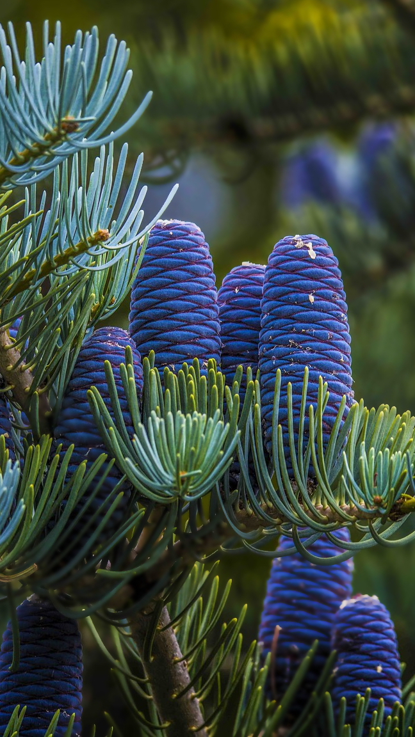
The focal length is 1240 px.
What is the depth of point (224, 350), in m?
0.557
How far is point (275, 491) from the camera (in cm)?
51.1
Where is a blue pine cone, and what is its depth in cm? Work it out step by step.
Pixel: (303, 331)
Edge pixels: (290, 469), (303, 237)
Span in pixels = sqrt((303 - 290)^2 + (469 - 237)^2) = 232 px
Physical span ≈ 10.0 cm
Distance = focal length * physical span / span in pixels = 1240 * 10.0 / 232 = 53.4 cm
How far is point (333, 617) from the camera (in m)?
0.660
